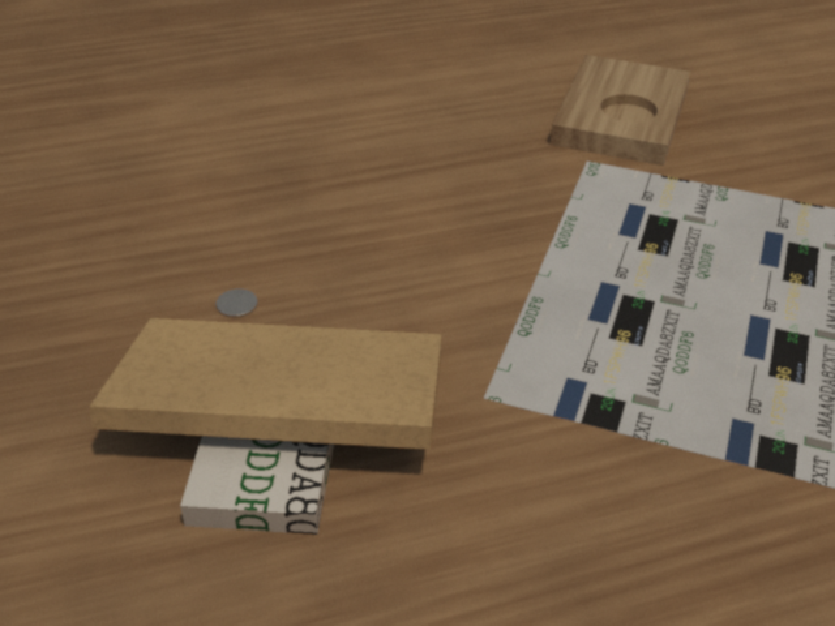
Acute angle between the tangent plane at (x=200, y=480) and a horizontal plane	0°
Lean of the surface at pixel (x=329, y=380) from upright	75°
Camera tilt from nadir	49°
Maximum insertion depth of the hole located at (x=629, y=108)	0.007 metres
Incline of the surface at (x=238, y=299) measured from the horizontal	0°
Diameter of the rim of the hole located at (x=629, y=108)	0.035 metres
